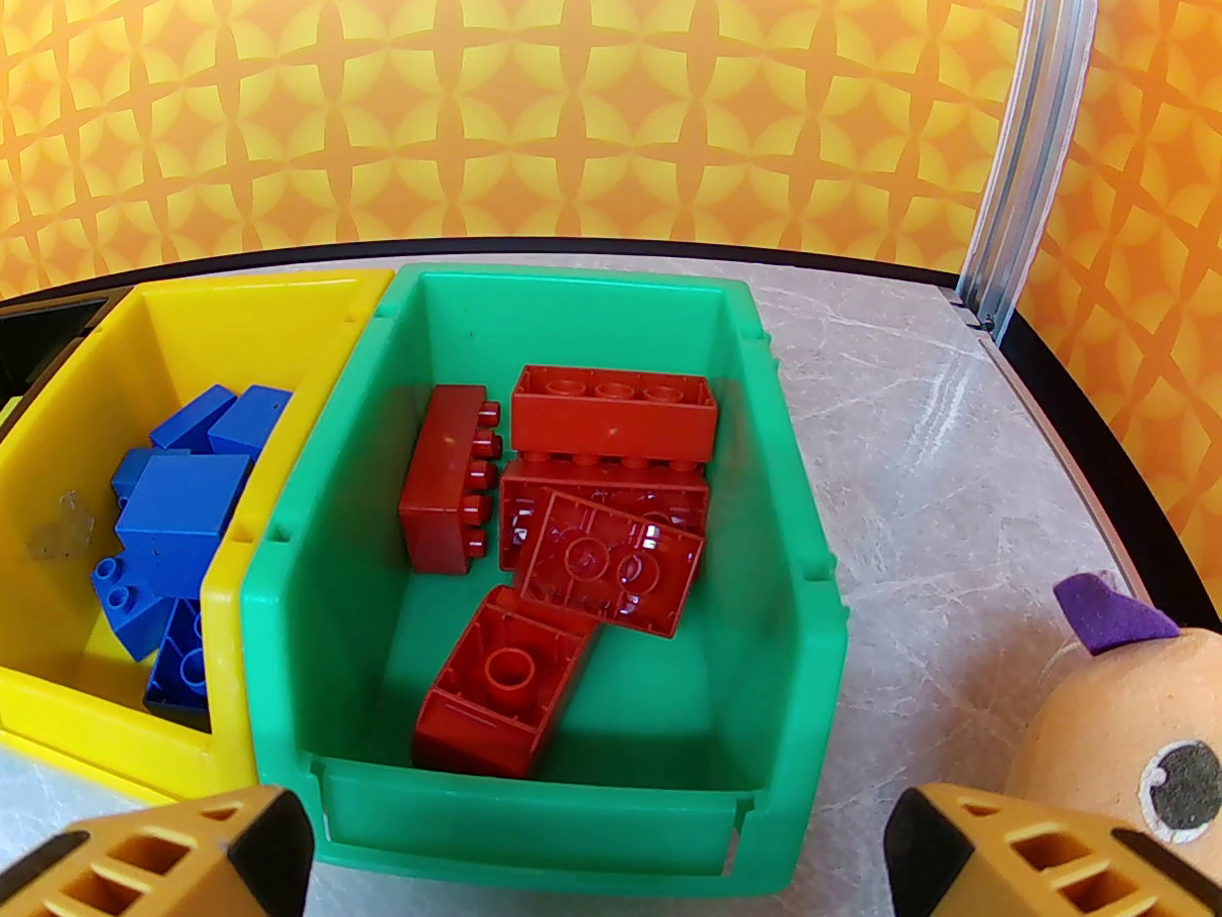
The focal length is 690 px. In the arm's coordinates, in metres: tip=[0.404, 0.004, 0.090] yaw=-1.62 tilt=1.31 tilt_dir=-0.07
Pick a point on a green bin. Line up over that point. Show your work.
Green bin: at (654, 814)
Where the gripper would land: (577, 896)
Gap right in the image ≈ 0.016 m
Gap up in the image ≈ 0.016 m
Image right, in the arm's axes = (cos(yaw), sin(yaw)) = (cos(-1.62), sin(-1.62)) = (-0.049, -0.999)
Image up, in the arm's axes = (-sin(yaw), cos(yaw)) = (0.999, -0.049)
Move = gap right × image right + gap up × image up = 0.016 × (-0.049, -0.999) + 0.016 × (0.999, -0.049) = (0.015, -0.017) m
Target = tip + move = (0.404, 0.004) + (0.015, -0.017) = (0.419, -0.013) m
Length of the move = √(0.015² + (-0.017)²) = 0.023 m
Lined up already (within 0.02 m)? 0.023 ≥ 0.02, so no
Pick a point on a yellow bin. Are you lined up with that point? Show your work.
Yellow bin: at (54, 688)
Where the gripper would land: (577, 896)
Gap right in the image ≈ -0.143 m
Gap up in the image ≈ 0.027 m
Image right, in the arm's axes = (cos(yaw), sin(yaw)) = (cos(-1.62), sin(-1.62)) = (-0.049, -0.999)
Image up, in the arm's axes = (-sin(yaw), cos(yaw)) = (0.999, -0.049)
Move = gap right × image right + gap up × image up = -0.143 × (-0.049, -0.999) + 0.027 × (0.999, -0.049) = (0.034, 0.142) m
Target = tip + move = (0.404, 0.004) + (0.034, 0.142) = (0.438, 0.146) m
Length of the move = √(0.034² + 0.142²) = 0.146 m
Lined up (within 0.02 m)? 0.146 ≥ 0.02, so no
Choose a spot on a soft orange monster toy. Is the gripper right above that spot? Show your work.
Soft orange monster toy: at (1125, 741)
Where the gripper would land: (577, 896)
Gap right in the image ≈ 0.117 m
Gap up in the image ≈ 0.002 m
Image right, in the arm's axes = (cos(yaw), sin(yaw)) = (cos(-1.62), sin(-1.62)) = (-0.049, -0.999)
Image up, in the arm's axes = (-sin(yaw), cos(yaw)) = (0.999, -0.049)
Move = gap right × image right + gap up × image up = 0.117 × (-0.049, -0.999) + 0.002 × (0.999, -0.049) = (-0.004, -0.117) m
Target = tip + move = (0.404, 0.004) + (-0.004, -0.117) = (0.400, -0.113) m
Length of the move = √((-0.004)² + (-0.117)²) = 0.117 m
Lined up (within 0.02 m)? 0.117 ≥ 0.02, so no
